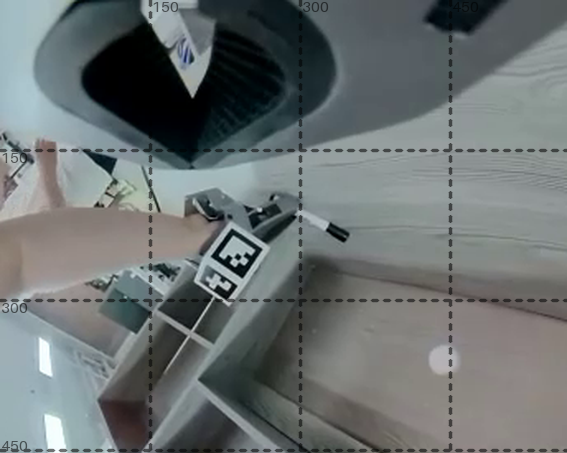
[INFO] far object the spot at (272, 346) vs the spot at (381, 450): The spot at (272, 346)
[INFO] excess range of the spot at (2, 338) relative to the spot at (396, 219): 151.1 centimeters
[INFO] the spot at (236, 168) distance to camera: 42.8 centimeters
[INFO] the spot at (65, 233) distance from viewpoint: 21.3 centimeters
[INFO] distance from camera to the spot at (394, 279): 46.0 centimeters
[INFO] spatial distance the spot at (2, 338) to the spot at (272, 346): 449.0 centimeters
